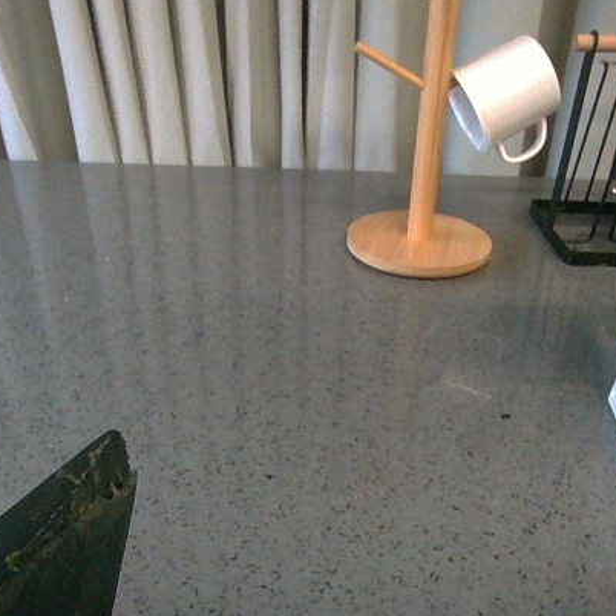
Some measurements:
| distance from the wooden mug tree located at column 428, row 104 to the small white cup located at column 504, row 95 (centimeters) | 5.7 |
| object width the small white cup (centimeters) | 7.8 |
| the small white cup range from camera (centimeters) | 45.3 |
